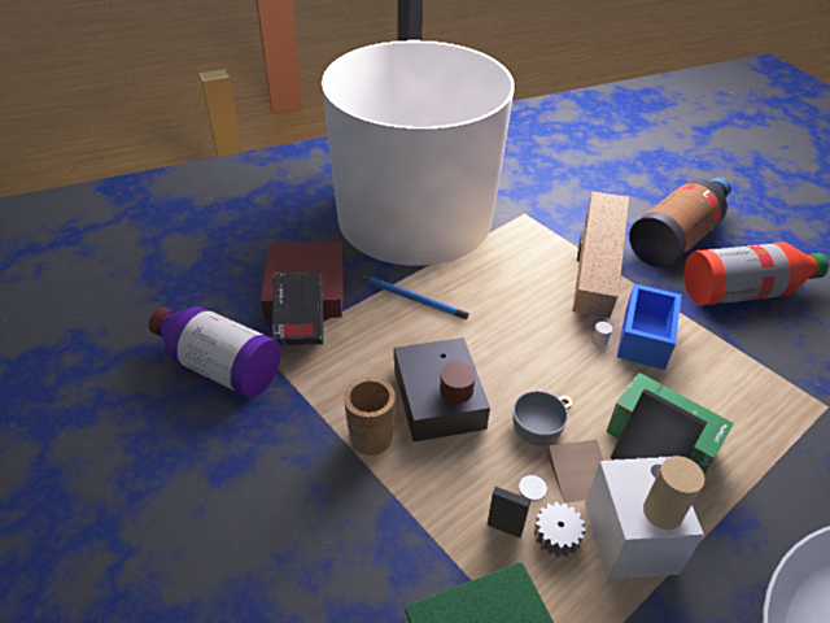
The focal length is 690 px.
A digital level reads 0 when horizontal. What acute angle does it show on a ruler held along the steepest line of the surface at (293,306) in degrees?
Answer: 34°.
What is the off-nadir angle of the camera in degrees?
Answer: 46°.
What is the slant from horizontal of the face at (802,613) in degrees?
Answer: 0°.
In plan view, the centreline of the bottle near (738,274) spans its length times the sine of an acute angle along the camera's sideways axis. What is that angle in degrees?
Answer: 79°.
